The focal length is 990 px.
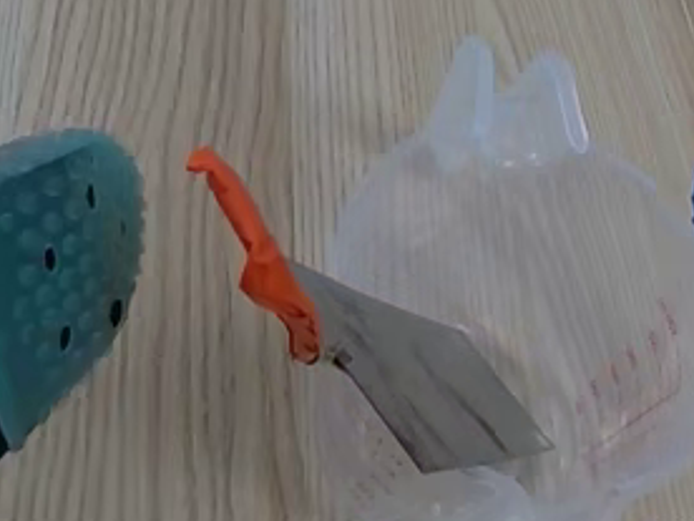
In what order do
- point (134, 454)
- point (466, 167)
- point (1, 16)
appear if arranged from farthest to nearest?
point (1, 16), point (134, 454), point (466, 167)

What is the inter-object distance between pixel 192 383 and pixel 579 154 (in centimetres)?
12.0

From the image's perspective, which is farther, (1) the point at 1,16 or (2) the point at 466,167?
(1) the point at 1,16

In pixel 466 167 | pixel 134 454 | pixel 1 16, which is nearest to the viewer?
pixel 466 167

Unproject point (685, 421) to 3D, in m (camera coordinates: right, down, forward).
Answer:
(0.074, 0.036, 0.212)

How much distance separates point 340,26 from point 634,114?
116mm

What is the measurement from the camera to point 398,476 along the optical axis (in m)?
0.270

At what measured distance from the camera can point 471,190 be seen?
0.249m

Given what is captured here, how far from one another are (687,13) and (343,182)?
0.608ft

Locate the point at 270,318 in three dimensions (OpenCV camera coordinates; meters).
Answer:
(-0.021, 0.016, 0.291)

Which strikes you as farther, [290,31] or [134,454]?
[290,31]

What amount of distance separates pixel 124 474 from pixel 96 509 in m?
0.010

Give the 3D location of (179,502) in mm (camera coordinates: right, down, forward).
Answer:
(-40, 59, 262)

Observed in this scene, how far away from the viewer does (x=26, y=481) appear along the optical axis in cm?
25.7

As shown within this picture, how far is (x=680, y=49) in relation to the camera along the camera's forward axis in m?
0.389

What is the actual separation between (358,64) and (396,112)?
0.91 inches

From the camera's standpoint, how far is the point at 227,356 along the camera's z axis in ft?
0.928

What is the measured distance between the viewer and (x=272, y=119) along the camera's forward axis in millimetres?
325

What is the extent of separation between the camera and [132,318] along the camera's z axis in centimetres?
28.2

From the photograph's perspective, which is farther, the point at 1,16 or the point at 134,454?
the point at 1,16

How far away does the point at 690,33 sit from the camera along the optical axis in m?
0.395

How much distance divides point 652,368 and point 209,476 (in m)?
0.115

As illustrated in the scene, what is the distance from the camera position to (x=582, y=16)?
1.262ft
